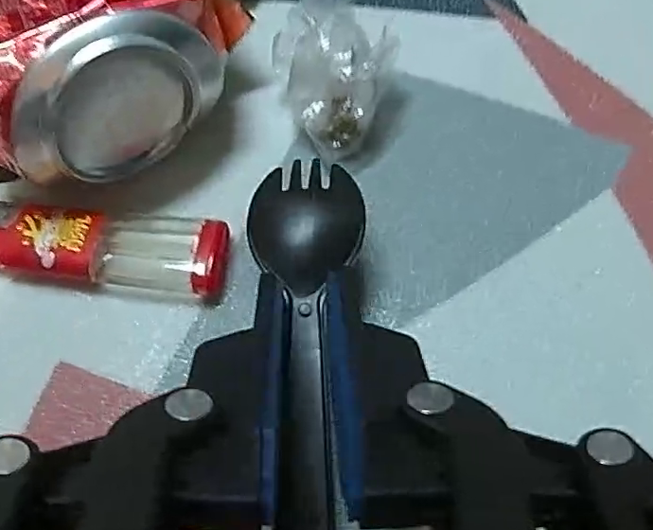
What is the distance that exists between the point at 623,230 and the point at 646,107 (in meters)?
0.057

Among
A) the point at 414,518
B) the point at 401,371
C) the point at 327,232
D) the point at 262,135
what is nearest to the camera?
the point at 414,518

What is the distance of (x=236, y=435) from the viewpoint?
0.078 meters

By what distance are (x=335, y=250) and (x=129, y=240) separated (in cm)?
6.2

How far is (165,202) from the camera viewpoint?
0.577 ft

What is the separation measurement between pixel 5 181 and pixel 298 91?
0.103 metres

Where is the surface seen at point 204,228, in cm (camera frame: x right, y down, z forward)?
(-3.4, -1.0, 16.0)

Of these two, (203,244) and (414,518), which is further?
(203,244)

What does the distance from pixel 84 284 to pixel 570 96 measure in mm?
173

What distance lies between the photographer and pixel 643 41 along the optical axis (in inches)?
7.88

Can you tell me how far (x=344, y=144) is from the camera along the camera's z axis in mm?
178

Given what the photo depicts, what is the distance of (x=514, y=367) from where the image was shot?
14.4 cm

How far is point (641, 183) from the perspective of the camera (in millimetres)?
167

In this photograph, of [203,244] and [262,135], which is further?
[262,135]

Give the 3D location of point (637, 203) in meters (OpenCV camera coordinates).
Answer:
(0.098, -0.015, 0.164)

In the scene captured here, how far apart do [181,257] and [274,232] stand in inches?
1.31

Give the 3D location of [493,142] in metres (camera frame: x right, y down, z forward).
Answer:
(0.054, -0.038, 0.180)

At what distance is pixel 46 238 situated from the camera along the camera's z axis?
6.23 inches

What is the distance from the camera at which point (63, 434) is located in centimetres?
14.1

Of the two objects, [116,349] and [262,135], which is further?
[262,135]

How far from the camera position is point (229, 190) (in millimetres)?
177

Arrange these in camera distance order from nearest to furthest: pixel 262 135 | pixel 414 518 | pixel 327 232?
pixel 414 518
pixel 327 232
pixel 262 135

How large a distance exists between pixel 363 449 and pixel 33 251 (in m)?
0.126
